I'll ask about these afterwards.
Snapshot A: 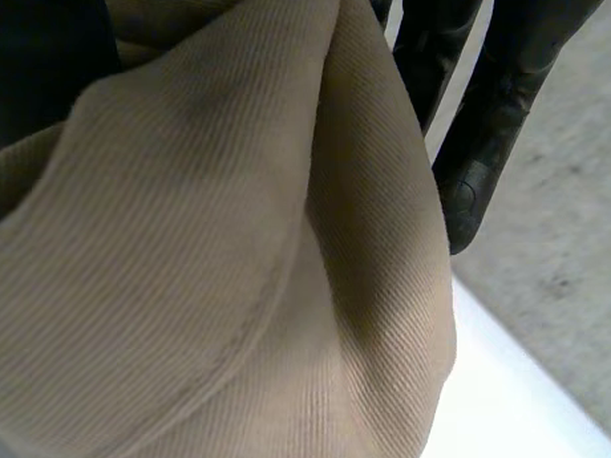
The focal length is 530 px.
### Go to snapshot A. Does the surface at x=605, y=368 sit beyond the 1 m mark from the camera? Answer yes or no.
no

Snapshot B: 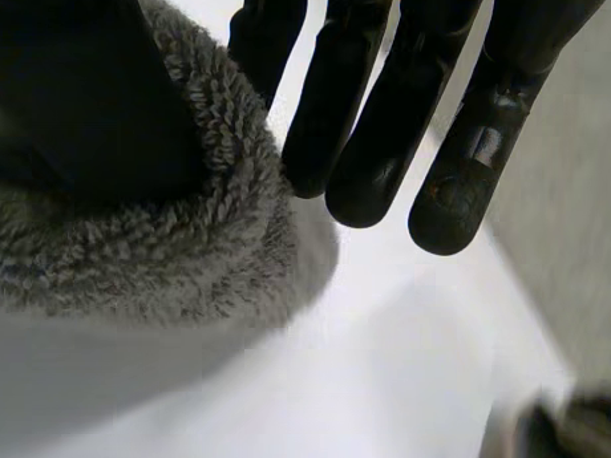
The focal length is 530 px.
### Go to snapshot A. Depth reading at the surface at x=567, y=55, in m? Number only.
0.558

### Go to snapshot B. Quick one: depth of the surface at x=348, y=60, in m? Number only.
0.139

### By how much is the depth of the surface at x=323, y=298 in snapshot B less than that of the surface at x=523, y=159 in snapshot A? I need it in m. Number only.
0.267

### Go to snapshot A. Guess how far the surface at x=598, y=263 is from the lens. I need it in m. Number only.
0.538

